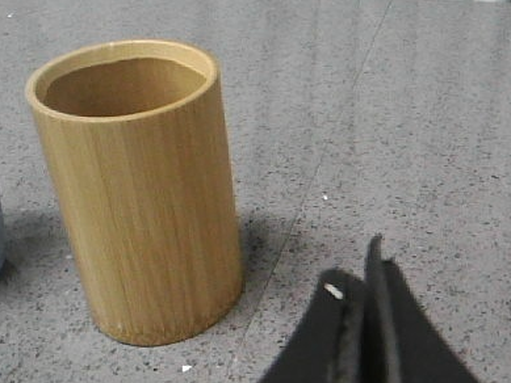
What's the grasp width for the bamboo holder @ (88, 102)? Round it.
8 cm
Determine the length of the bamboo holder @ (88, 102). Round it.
15 cm
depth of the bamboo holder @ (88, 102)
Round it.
32 cm
